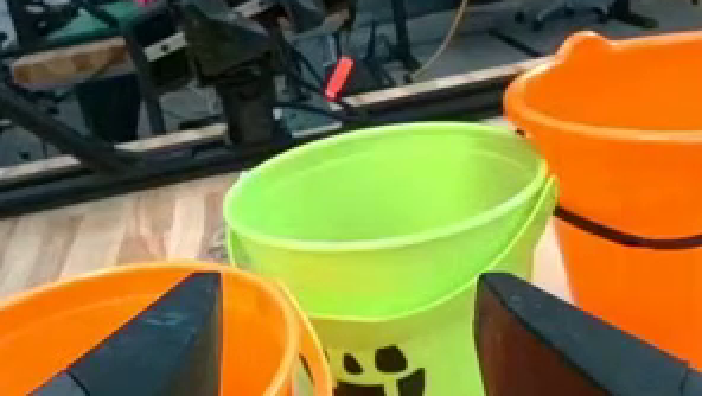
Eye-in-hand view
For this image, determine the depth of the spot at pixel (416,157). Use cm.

41.7 centimeters

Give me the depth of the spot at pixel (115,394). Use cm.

6.8 centimeters

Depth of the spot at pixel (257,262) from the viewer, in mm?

311 millimeters

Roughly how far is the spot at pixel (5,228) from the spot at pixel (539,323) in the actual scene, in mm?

714 millimeters

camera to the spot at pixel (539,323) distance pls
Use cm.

9.0 centimeters

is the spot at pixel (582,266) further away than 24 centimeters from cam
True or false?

true

